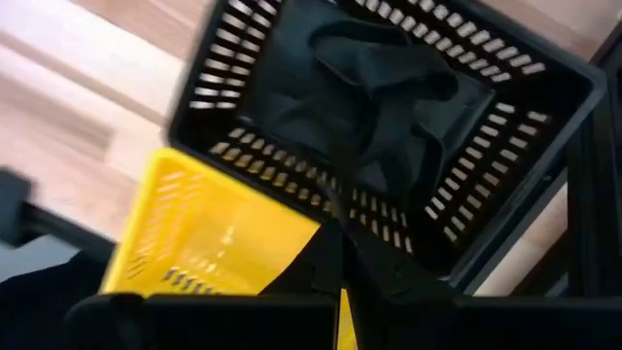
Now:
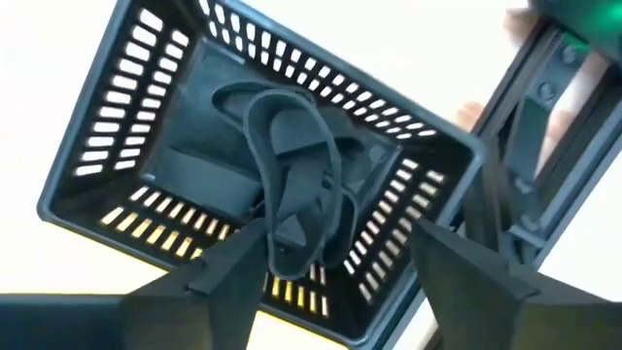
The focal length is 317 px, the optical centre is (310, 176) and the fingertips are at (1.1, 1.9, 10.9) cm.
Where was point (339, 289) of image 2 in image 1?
[422, 232]
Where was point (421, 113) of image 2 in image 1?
[532, 42]
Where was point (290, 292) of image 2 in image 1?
[376, 228]
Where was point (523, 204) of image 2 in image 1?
out of view
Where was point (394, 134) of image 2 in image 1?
[490, 76]
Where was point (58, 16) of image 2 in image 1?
out of view
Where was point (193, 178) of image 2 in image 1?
[287, 119]
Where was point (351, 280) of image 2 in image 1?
[434, 224]
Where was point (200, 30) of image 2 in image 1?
out of view
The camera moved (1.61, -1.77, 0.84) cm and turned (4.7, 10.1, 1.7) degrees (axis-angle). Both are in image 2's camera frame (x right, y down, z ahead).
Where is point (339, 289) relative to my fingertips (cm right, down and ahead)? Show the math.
Match in image 1: (422, 232)
Lens distortion: small
With the camera's turn undone = (422, 232) rotated by (-4.7, -10.1, -1.7) degrees = (365, 254)
Parallax in y = 254 − 289 = -35 px
Pixels from centre = 254 − 176 = 78 px
Depth = (focal length × move down − pixels from centre × move ahead) ÷ parallax = (317 × (-1.77) − 78 × 0.84) ÷ (-35) = (-561.09 − 65.52) ÷ (-35) = -626.61 ÷ (-35) = 17.9 cm
Right of the camera = (x − centre x) × depth ÷ focal length = (339 − 310) × 17.9 ÷ 317 = 1.6 cm
Down from the camera = (y − centre y) × depth ÷ focal length = (289 − 176) × 17.9 ÷ 317 = 6.4 cm
Offset = (right, down, depth) − fingertips = (1.6, 6.4, 17.9) − (1.1, 1.9, 10.9) = (0.5, 4.5, 7.0) cm
Between the fingers? no
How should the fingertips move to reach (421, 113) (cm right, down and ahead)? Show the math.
Match in image 1: (532, 42)
Lens distortion: small
With the camera's turn undone = (532, 42) rotated by (-4.7, -10.1, -1.7) degrees = (449, 78)
Parallax in y = 78 − 113 = -35 px
Pixels from centre = 78 − 176 = -98 px
Depth = (focal length × move down − pixels from centre × move ahead) ÷ parallax = (317 × (-1.77) − (-98) × 0.84) ÷ (-35) = (-561.09 − (-82.32)) ÷ (-35) = -478.77 ÷ (-35) = 13.7 cm
Right of the camera = (x − centre x) × depth ÷ focal length = (421 − 310) × 13.7 ÷ 317 = 4.8 cm
Down from the camera = (y − centre y) × depth ÷ focal length = (113 − 176) × 13.7 ÷ 317 = -2.7 cm
Offset = (right, down, depth) − fingertips = (4.8, -2.7, 13.7) − (1.1, 1.9, 10.9) = (3.7, -4.6, 2.8) cm
Between the fingers? no
